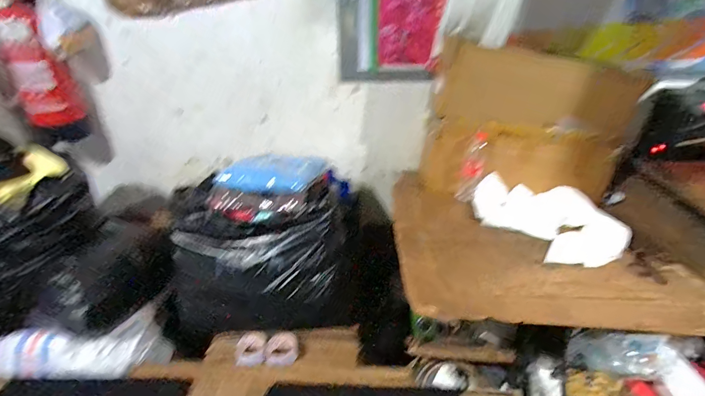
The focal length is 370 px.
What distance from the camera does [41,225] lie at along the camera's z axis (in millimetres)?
1042

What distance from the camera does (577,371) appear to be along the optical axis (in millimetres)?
1319

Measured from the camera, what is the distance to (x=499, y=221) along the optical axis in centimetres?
112.8

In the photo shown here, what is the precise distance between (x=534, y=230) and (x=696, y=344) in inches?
38.69

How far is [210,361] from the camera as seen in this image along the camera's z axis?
107.6 centimetres

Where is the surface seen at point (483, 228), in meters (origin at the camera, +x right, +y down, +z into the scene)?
(0.408, 0.094, 1.159)

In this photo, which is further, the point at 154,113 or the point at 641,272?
the point at 154,113

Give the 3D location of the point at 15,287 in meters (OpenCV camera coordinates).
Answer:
(-0.977, 0.260, 1.076)

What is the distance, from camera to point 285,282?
3.480 ft

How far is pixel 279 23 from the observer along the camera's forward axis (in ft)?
4.269

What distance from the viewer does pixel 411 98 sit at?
4.563 ft

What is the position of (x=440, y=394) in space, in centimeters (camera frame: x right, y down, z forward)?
(22.5, 50.4, 95.2)

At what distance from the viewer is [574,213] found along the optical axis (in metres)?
1.178

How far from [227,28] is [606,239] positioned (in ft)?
4.457

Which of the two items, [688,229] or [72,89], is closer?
[688,229]

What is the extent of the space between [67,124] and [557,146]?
181.1 centimetres

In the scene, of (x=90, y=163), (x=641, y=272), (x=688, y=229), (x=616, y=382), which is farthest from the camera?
(x=90, y=163)

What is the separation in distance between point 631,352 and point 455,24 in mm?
1255

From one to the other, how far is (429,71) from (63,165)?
1168 mm

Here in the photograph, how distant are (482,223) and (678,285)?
21.20 inches

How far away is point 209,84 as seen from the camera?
1.329 m

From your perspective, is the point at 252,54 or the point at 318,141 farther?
the point at 318,141

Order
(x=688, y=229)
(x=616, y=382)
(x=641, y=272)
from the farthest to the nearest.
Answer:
(x=616, y=382)
(x=688, y=229)
(x=641, y=272)
